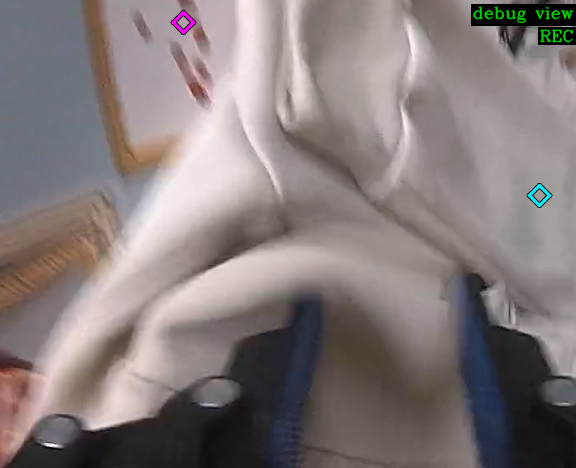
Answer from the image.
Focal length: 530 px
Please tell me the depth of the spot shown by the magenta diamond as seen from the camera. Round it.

16cm

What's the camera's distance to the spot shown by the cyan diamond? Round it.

35cm

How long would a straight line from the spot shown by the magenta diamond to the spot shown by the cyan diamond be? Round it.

30cm

